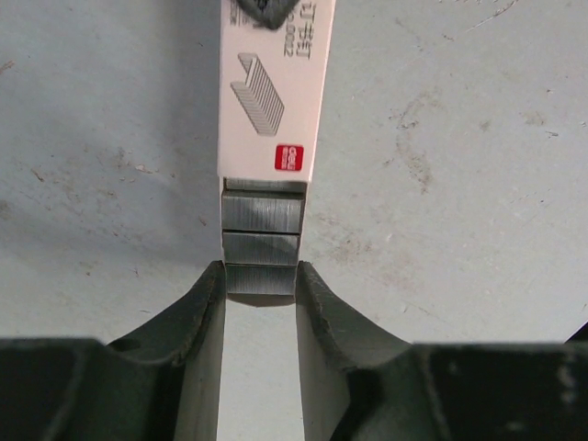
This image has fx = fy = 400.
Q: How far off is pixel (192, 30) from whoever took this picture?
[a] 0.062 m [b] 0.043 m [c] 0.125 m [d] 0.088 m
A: c
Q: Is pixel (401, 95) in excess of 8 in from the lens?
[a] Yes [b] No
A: b
